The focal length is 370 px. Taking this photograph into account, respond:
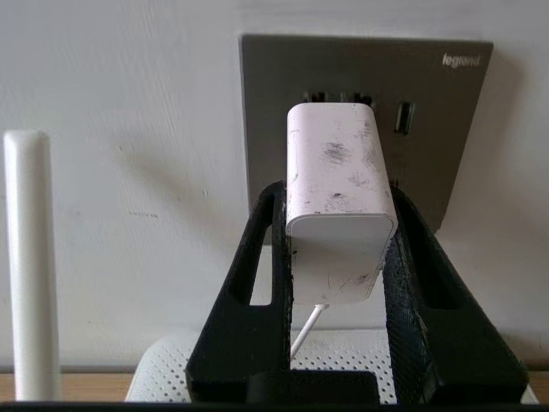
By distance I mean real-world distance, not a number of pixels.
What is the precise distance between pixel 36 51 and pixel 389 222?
13.8 centimetres

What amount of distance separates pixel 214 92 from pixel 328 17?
5.0 cm

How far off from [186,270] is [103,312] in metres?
0.059

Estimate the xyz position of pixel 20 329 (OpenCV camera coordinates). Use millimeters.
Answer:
(-93, 45, 142)

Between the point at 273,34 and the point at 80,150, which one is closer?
the point at 273,34

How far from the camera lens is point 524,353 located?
0.720 feet

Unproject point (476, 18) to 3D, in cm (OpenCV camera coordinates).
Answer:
(7.1, -6.6, 12.5)

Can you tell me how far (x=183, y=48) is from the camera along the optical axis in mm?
137

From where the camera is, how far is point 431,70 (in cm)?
12.8

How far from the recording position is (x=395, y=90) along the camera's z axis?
5.22 inches

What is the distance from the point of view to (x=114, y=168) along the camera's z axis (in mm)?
165

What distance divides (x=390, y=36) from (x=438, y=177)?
0.059 m

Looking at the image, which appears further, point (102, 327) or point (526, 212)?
point (102, 327)

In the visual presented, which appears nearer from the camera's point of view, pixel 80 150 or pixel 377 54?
pixel 377 54

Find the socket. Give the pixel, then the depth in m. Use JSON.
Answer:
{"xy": [437, 143], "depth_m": 0.142}

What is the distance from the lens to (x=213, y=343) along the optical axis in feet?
0.241

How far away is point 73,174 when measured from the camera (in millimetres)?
167

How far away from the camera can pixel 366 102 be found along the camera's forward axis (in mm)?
135
